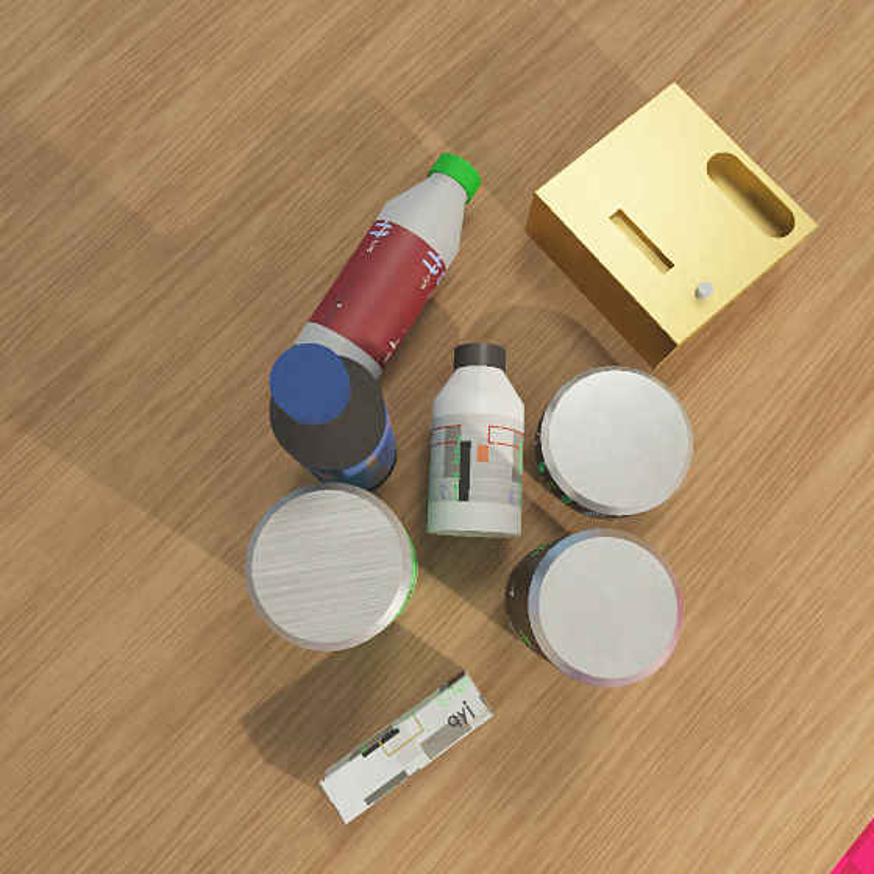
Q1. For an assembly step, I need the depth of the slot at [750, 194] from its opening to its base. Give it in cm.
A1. 1.8

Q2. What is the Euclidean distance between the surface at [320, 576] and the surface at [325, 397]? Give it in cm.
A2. 8.7

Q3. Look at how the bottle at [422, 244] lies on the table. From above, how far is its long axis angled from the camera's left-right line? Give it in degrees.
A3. 59

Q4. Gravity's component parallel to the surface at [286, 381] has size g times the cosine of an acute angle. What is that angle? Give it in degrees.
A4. 90

